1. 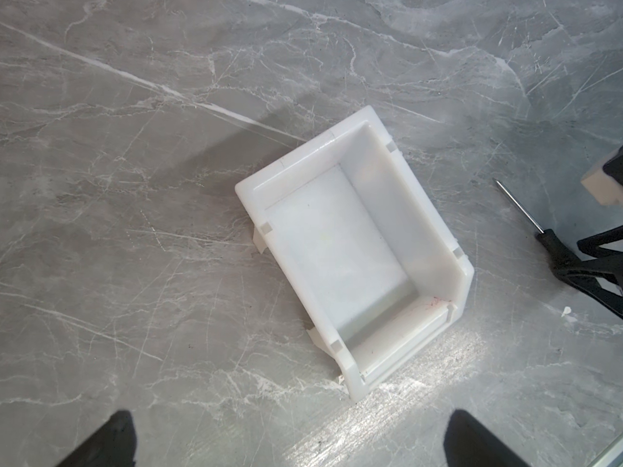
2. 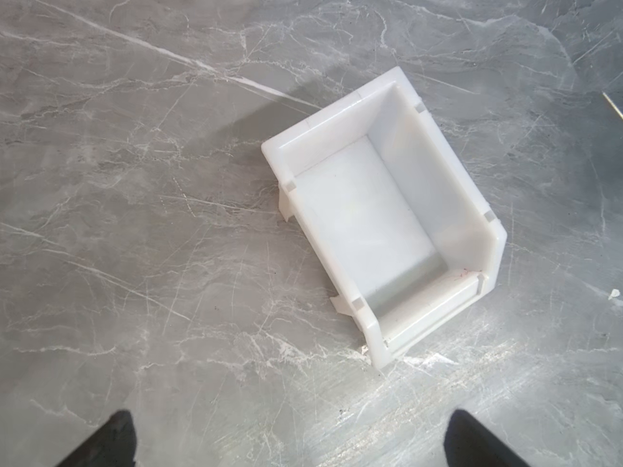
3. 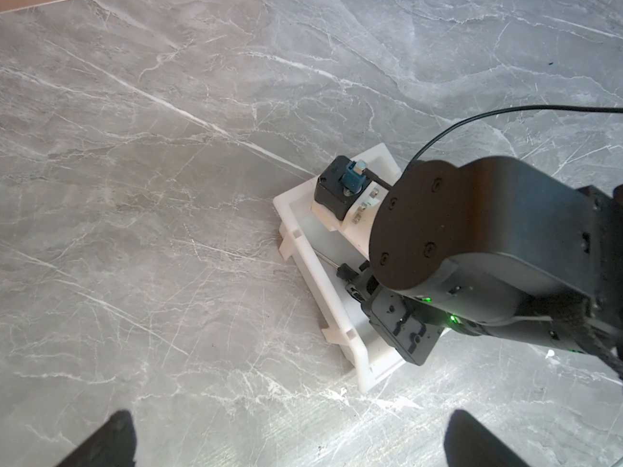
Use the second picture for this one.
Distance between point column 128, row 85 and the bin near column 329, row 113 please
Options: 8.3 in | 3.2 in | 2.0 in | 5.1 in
8.3 in
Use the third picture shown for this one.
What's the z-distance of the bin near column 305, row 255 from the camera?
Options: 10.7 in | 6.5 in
10.7 in
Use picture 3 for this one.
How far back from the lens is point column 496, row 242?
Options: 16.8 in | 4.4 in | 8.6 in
4.4 in
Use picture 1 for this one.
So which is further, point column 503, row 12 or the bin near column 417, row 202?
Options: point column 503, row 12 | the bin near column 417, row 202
point column 503, row 12
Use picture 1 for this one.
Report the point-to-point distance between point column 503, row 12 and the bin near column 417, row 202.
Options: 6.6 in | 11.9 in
11.9 in
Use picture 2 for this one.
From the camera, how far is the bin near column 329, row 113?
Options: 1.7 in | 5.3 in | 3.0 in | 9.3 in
9.3 in
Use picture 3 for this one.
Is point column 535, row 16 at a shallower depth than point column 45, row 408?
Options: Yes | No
No
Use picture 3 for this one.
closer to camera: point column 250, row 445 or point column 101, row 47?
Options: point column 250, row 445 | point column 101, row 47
point column 250, row 445
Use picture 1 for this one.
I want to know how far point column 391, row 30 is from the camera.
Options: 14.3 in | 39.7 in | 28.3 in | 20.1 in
14.3 in
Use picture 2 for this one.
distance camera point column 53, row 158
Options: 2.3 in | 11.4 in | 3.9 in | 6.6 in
11.4 in
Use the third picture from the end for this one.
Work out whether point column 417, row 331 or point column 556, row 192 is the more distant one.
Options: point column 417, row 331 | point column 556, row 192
point column 556, row 192
